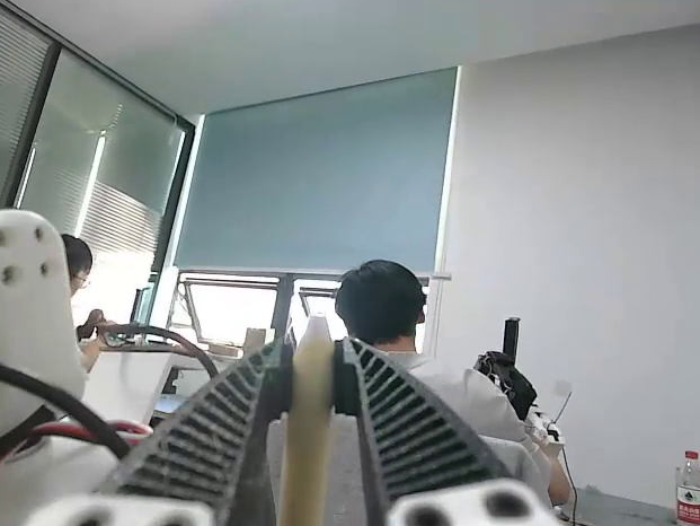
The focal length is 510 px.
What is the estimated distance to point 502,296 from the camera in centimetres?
201.8

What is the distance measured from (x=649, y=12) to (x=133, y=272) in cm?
273.2

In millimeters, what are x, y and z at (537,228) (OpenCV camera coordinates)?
(735, -135, 2016)

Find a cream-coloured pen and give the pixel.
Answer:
(308,436)

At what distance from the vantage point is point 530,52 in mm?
2188

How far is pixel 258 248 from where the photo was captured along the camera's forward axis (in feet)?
8.881

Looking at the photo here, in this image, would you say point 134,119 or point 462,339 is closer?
point 462,339

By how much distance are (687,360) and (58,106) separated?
296.8cm

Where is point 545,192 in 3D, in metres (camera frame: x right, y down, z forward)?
(0.773, -0.279, 2.036)

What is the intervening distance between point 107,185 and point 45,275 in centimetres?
298.2

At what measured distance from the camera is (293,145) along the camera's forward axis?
109.15 inches

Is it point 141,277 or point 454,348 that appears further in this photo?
point 141,277

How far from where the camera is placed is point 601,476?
1.706 m

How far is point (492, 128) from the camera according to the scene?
2.221m

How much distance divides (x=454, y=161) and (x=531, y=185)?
358 mm

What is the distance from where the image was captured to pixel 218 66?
2.665 m

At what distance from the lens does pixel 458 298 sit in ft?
6.906
